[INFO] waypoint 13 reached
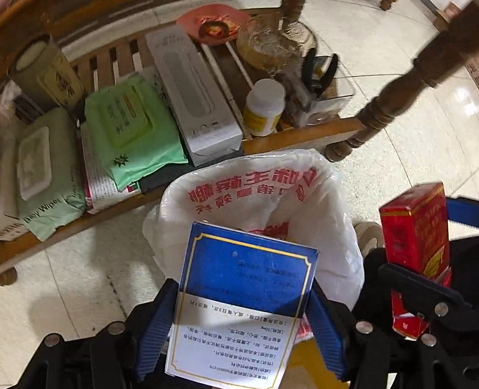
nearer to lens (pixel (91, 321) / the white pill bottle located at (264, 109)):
white pill bottle located at (264, 109)
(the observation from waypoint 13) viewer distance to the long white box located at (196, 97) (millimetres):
275
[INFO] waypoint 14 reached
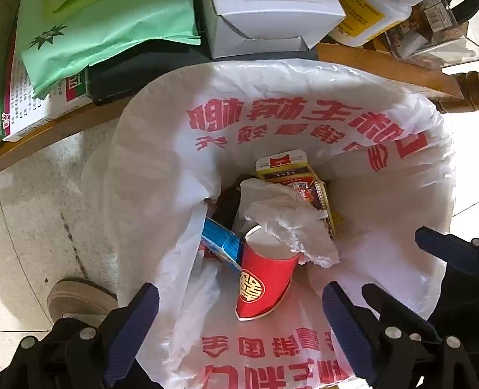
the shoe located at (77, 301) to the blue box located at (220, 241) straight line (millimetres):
265
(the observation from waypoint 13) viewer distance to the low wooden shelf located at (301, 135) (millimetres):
352
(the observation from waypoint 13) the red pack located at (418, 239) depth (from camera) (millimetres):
93
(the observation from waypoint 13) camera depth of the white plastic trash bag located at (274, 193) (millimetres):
358
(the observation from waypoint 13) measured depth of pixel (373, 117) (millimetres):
349
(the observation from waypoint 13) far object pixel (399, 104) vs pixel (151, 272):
pixel (151, 272)
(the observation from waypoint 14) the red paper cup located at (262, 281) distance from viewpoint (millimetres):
195
